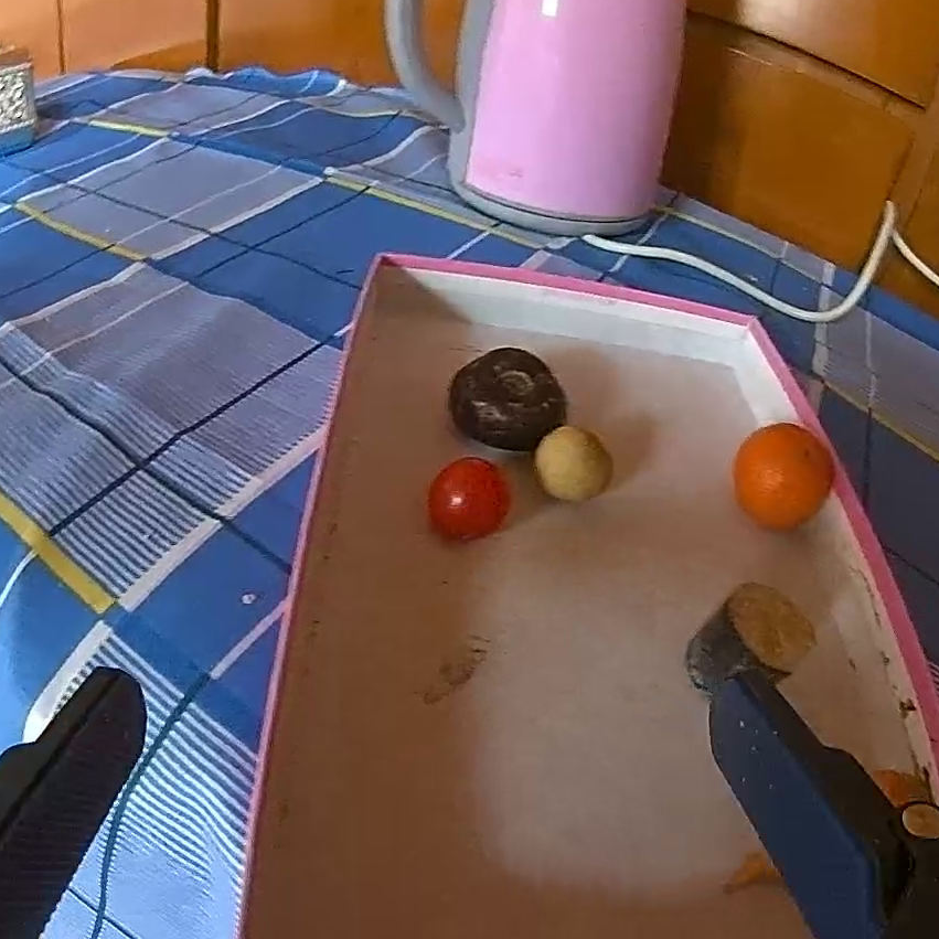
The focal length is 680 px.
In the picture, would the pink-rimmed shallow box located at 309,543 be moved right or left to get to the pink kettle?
right

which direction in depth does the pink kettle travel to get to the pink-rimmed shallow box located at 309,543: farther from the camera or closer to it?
closer

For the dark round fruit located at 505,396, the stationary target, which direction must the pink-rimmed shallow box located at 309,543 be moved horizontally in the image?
right

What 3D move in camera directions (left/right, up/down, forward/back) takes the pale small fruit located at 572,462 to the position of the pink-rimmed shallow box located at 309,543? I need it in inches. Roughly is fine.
3 to the left, 1 down, 2 back

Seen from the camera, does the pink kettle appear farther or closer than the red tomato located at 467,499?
farther

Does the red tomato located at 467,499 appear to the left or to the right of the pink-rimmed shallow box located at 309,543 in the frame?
right

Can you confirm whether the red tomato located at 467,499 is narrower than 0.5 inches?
No.

